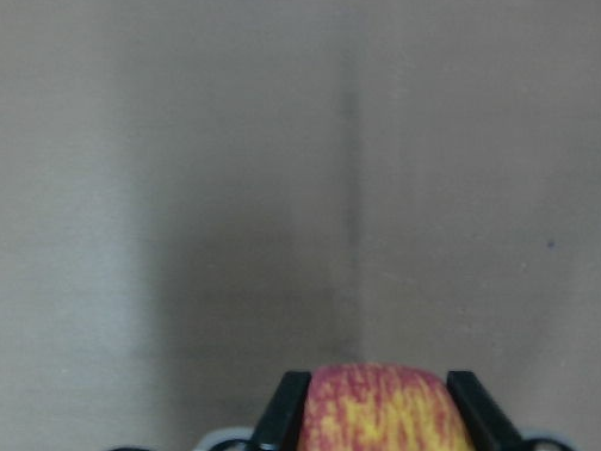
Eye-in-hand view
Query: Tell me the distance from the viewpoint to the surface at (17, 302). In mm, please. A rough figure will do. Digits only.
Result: 183
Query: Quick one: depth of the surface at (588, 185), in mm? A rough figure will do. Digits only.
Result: 154
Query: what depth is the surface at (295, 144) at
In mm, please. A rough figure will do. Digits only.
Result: 163
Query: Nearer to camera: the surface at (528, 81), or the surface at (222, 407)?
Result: surface at (528, 81)
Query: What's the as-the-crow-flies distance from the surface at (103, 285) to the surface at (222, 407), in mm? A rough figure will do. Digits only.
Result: 54
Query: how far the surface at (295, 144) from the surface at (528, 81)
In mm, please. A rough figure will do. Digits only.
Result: 69
